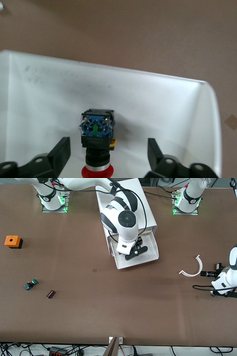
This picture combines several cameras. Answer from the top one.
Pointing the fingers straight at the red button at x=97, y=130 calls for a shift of 14 mm left and 15 mm up.
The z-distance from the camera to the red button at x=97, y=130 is 161 mm.
